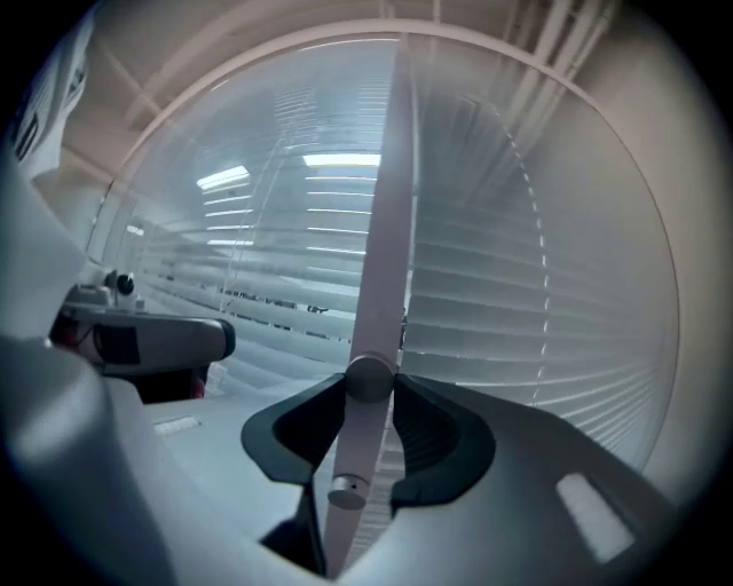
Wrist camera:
When the spot at <428, 294> and the spot at <375, 347> are compared by distance to the camera, the closer is the spot at <375, 347>.
The segment joining the spot at <383, 255> and the spot at <375, 347> has a length of 6.2 centimeters.
The distance from the camera to the spot at <320, 218> minus the distance to the spot at <352, 378> comes out to 8.7 centimeters.
The spot at <383, 255> has a depth from the camera of 11.6 centimeters.
Of the spot at <308, 302> and the spot at <368, 410>, the camera is farther from the spot at <308, 302>.
